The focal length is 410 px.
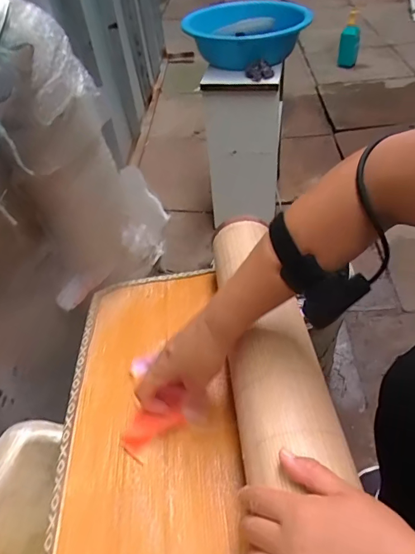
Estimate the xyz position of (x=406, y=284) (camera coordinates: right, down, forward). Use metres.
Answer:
(0.600, 0.022, 1.242)

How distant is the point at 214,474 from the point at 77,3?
1214 millimetres

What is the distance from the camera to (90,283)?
718mm

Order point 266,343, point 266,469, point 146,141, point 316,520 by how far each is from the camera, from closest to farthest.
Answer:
1. point 316,520
2. point 266,469
3. point 266,343
4. point 146,141

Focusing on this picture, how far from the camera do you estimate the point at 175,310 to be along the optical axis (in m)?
0.645

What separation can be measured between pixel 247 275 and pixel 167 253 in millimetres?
940

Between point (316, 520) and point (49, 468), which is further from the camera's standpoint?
point (49, 468)

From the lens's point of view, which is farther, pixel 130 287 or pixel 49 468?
pixel 130 287

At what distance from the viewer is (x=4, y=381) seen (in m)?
0.556

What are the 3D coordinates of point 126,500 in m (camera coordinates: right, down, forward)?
(-0.085, 0.233, 0.443)

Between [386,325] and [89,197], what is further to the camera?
[386,325]

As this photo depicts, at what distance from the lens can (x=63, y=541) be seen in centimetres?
41.9

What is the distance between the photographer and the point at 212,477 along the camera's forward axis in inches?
17.69

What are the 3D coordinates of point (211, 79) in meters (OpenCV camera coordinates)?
(0.010, -0.520, 1.072)

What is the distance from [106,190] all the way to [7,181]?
5.82 inches

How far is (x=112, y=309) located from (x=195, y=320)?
0.253 meters

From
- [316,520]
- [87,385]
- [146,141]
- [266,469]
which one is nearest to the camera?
[316,520]

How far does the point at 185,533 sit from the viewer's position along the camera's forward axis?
413 millimetres

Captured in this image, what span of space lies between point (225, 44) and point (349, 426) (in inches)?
38.52

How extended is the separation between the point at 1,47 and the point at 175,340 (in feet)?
1.172

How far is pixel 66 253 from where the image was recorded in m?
0.682

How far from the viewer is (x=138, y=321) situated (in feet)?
2.091

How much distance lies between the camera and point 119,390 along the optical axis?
54.5 centimetres
